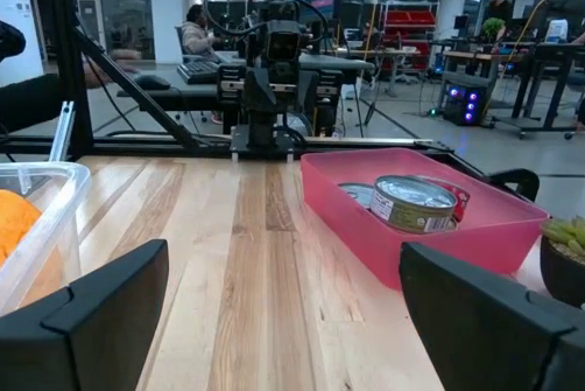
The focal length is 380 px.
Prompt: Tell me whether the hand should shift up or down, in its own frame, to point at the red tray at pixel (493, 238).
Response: down

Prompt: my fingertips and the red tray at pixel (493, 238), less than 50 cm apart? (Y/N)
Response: Y

